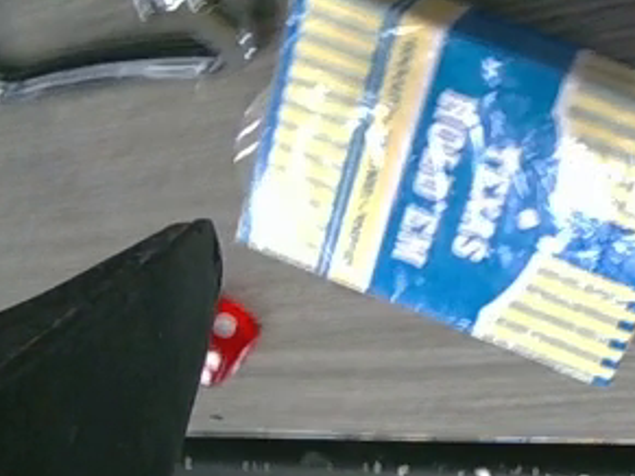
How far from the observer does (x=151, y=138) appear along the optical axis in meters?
0.280

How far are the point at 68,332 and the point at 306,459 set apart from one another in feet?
0.718

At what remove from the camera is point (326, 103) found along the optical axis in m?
0.201

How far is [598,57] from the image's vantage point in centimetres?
19.0

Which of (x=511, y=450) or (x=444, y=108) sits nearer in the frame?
(x=444, y=108)

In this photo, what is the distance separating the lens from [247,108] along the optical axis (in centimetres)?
25.6

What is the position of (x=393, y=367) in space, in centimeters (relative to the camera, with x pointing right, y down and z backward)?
(2.3, 3.7, -27.5)

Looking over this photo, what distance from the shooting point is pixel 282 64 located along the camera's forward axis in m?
0.201

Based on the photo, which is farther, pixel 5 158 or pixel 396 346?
pixel 5 158

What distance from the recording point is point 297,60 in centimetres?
19.9

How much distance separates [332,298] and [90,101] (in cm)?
9.0

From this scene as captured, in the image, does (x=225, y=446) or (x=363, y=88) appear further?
(x=225, y=446)

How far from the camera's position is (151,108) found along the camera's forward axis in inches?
10.79

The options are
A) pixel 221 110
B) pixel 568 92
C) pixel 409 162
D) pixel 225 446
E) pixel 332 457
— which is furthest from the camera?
pixel 225 446

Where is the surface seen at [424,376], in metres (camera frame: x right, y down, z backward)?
(0.031, 0.039, -0.270)

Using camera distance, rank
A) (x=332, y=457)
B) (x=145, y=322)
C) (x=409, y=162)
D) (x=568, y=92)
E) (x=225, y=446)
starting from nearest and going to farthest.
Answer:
1. (x=145, y=322)
2. (x=568, y=92)
3. (x=409, y=162)
4. (x=332, y=457)
5. (x=225, y=446)

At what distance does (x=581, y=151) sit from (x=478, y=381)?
9.7 cm

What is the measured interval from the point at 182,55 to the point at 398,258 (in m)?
0.087

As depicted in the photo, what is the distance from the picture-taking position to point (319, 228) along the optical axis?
0.215 m

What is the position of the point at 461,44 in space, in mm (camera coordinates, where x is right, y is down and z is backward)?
(29, -38, -183)

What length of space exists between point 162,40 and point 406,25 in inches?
3.74

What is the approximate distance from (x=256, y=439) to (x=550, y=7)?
18.5 cm

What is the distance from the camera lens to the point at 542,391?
251 mm
